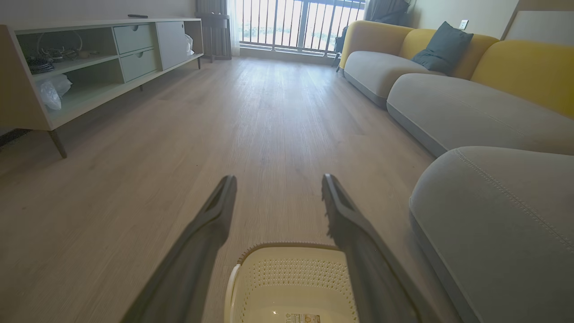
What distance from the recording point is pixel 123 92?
121.3cm

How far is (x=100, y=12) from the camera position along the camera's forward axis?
1.441m

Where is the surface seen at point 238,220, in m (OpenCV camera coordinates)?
(-0.154, 0.216, 0.725)

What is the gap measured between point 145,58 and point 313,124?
3.878 ft

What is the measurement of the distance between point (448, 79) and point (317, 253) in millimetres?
1502

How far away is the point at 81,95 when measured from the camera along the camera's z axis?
105.9 cm

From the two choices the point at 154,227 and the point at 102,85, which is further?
the point at 102,85

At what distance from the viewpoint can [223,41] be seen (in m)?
3.182

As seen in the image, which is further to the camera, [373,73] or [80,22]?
[373,73]

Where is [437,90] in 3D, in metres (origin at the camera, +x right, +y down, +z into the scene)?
(0.867, -0.367, 1.227)

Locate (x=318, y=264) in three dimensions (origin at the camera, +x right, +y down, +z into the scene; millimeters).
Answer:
(78, 257, 511)

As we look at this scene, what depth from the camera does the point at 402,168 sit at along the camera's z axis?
1.100 m

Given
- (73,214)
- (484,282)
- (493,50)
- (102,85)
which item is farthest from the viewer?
(493,50)

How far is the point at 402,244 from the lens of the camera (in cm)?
69.5

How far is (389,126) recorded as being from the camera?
5.221ft

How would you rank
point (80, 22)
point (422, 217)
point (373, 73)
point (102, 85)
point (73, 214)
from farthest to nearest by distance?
point (373, 73) → point (102, 85) → point (80, 22) → point (73, 214) → point (422, 217)

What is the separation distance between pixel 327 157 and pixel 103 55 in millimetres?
1288

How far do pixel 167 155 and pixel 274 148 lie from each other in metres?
0.513

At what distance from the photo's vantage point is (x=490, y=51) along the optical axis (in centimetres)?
149.2

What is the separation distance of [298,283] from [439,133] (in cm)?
107.8

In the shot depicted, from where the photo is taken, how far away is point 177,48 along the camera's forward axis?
183.2 centimetres

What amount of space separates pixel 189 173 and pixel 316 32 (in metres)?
3.653

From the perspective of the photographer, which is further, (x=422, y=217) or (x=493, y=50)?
(x=493, y=50)
